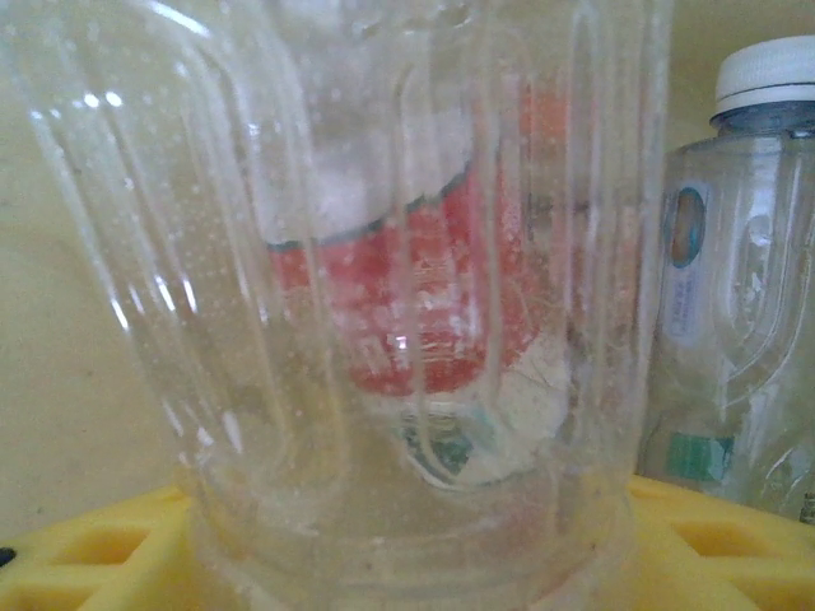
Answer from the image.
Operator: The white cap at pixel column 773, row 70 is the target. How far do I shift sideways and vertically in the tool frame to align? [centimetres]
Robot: Move 10.1 centimetres to the right and 7.3 centimetres up.
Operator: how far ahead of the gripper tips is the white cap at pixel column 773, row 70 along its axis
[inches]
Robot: 3.2 inches from the fingertips.
